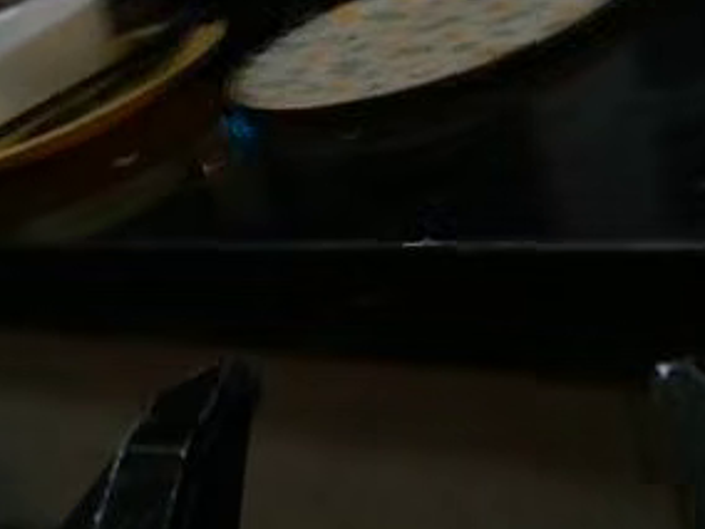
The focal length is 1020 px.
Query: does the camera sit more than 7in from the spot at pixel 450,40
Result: Yes.
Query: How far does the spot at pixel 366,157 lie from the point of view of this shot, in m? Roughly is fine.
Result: 0.37m.
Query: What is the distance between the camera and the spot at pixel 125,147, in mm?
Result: 486mm.
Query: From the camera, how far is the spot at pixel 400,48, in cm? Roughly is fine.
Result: 46cm.
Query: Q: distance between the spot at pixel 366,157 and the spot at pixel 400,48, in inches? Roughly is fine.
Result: 4in.
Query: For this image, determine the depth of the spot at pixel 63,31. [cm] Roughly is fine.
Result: 56cm.
